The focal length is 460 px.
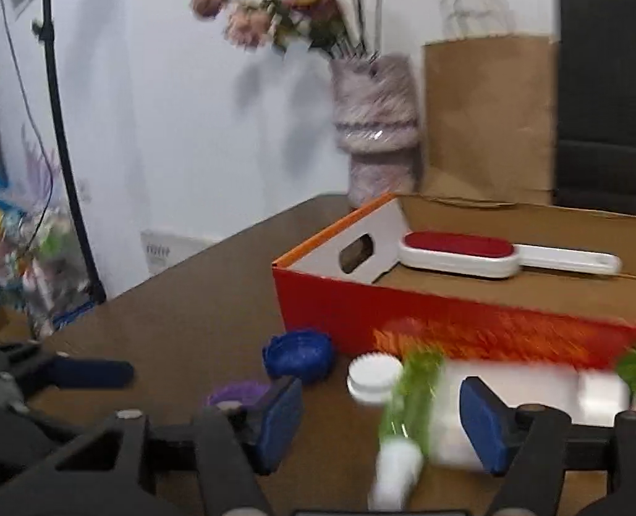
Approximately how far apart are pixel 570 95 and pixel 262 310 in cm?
43.2

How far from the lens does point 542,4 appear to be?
0.522 meters

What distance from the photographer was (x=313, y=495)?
0.233 m

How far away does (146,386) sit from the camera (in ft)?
1.163

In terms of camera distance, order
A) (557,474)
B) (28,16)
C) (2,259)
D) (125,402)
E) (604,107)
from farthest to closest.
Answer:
1. (2,259)
2. (28,16)
3. (604,107)
4. (125,402)
5. (557,474)

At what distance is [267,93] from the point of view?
2.927 ft

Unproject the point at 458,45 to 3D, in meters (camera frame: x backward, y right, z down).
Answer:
(-0.588, 0.193, -0.308)

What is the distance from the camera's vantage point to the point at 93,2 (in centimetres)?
116.7

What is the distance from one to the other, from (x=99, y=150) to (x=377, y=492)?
1.490 meters

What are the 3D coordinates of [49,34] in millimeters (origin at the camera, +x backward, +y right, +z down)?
(-730, -554, -445)

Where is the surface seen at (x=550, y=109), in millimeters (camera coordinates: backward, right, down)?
(-518, 294, -197)

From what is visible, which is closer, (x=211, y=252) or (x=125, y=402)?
(x=125, y=402)

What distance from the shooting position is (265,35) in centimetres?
61.1

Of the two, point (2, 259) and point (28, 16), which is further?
point (2, 259)

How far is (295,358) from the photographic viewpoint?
32.7 cm

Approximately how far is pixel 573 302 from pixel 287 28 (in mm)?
547

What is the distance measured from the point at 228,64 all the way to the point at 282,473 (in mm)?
881

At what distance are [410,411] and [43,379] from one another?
210mm

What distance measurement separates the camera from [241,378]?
1.138 ft

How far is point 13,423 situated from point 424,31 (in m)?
0.716

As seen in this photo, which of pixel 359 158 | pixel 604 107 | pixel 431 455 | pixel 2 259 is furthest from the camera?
pixel 2 259

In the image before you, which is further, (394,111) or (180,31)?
(180,31)

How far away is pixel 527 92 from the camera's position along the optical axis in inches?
20.94
